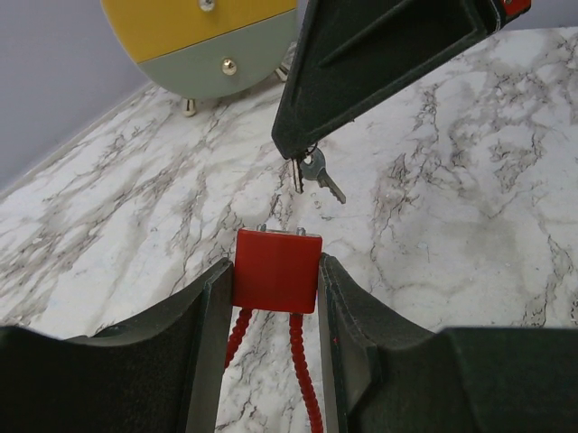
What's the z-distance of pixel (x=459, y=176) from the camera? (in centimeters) About 31.5 centimeters
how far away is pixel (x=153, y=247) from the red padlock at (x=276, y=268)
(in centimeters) About 24.3 centimeters
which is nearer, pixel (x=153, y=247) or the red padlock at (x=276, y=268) The red padlock at (x=276, y=268)
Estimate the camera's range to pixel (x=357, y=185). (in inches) About 13.3 inches
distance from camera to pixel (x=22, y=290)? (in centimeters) About 34.4 centimeters
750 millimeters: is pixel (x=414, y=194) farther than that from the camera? Nope
